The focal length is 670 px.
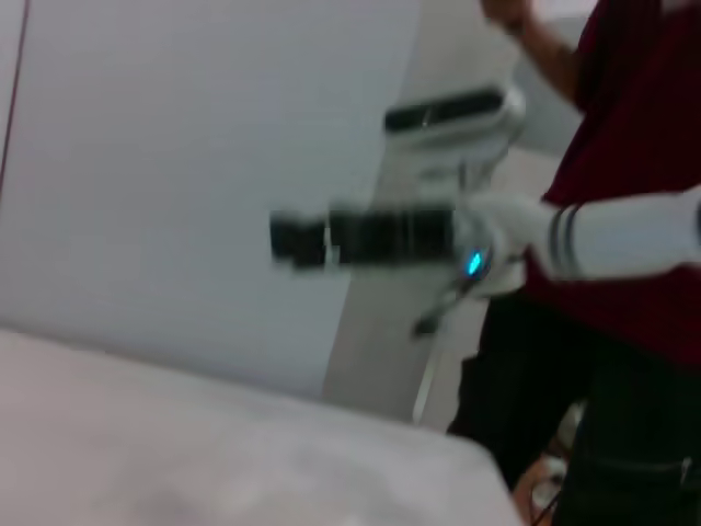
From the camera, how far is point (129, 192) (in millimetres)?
710

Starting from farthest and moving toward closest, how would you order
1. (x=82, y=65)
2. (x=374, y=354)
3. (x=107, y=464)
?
1. (x=374, y=354)
2. (x=82, y=65)
3. (x=107, y=464)

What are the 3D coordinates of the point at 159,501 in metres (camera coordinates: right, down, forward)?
(-0.133, 0.170, 0.486)

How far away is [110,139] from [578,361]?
71.4 centimetres

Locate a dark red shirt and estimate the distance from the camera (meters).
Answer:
(630, 164), 0.875 meters

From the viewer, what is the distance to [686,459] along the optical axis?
0.83 meters

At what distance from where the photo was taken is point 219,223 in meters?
0.73

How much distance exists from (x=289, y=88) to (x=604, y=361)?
0.56m

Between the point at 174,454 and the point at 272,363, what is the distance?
221 millimetres

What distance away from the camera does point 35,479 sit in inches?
19.05

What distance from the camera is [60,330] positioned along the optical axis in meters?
0.75

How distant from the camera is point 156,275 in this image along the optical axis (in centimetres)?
73.8

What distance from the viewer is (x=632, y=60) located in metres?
0.91

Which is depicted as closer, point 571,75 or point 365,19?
point 365,19

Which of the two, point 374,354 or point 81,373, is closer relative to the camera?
point 81,373

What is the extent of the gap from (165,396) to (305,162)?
28.1cm

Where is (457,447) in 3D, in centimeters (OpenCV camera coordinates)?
(12.1, 19.4, 71.3)

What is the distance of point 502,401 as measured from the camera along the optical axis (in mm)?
1043
